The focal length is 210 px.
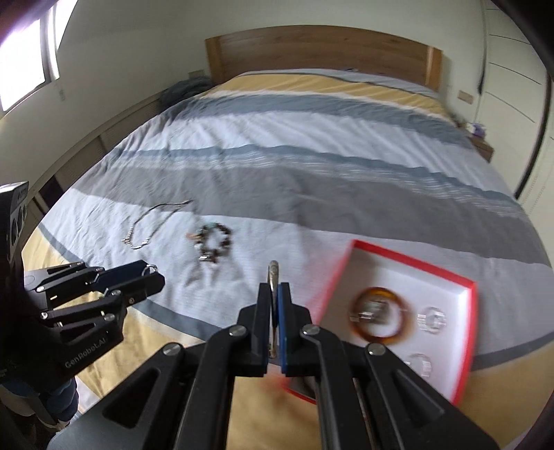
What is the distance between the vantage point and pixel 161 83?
1.347 meters

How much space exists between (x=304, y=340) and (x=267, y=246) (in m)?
0.236

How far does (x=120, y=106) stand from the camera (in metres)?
1.068

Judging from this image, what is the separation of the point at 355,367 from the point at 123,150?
3.158 ft

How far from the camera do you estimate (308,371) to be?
65 millimetres

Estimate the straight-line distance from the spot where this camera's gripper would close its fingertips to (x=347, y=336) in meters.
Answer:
0.149

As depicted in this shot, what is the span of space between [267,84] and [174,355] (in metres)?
1.335

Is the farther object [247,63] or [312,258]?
[247,63]

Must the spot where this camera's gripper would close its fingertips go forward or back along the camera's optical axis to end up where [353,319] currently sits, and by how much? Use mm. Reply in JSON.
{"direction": "forward", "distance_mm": 100}

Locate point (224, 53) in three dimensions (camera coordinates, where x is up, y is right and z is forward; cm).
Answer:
(145.5, -40.3, 122.3)

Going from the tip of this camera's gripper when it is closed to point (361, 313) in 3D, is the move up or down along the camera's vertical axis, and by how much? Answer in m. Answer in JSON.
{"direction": "down", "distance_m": 0.061}

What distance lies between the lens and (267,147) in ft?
1.685

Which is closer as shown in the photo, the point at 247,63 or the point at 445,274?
the point at 445,274

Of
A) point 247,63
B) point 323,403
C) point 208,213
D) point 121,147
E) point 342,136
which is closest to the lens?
point 323,403

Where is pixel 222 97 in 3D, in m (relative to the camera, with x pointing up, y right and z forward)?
(0.778, -0.299, 1.018)

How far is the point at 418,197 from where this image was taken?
358mm

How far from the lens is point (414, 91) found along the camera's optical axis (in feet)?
2.860

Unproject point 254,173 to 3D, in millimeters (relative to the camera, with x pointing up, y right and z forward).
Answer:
(127, -41, 439)

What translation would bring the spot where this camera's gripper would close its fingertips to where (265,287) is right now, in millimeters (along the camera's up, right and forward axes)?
(7, -6, -16)

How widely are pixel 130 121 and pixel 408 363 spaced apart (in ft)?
6.402

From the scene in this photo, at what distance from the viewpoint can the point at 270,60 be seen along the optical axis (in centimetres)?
121.6

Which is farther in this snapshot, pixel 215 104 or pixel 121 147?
pixel 215 104

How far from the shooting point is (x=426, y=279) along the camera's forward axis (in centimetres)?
23.8

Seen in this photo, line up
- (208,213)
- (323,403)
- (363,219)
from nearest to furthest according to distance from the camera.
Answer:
1. (323,403)
2. (363,219)
3. (208,213)

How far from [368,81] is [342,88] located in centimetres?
21.9

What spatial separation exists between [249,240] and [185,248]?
0.348 ft

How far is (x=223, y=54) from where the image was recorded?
1232mm
